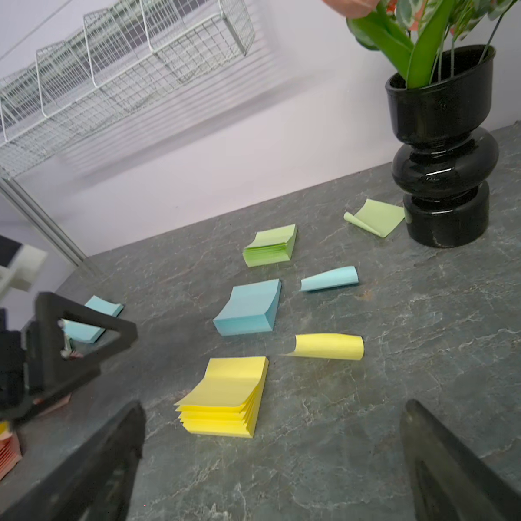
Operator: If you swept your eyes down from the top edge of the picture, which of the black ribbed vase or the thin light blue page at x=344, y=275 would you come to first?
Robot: the black ribbed vase
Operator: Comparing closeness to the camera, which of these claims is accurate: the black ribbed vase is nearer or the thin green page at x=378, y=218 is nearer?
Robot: the black ribbed vase is nearer
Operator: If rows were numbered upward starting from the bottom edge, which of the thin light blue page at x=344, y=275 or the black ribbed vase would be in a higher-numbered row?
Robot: the black ribbed vase
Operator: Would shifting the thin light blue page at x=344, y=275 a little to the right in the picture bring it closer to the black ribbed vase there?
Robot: yes
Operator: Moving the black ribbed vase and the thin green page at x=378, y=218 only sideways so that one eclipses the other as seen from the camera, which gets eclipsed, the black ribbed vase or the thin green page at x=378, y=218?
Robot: the thin green page
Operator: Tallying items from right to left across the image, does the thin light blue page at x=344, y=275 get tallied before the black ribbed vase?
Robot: no
